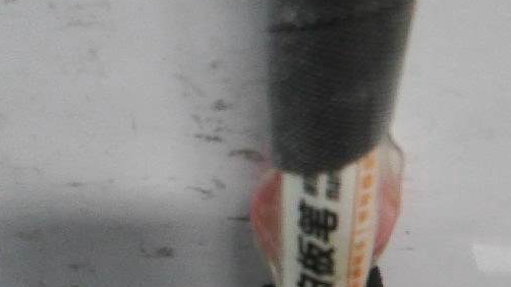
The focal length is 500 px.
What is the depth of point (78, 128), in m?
0.099
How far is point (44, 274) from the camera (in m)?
0.120
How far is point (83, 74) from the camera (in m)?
0.093
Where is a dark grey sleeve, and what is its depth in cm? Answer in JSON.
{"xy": [337, 39], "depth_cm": 7.3}
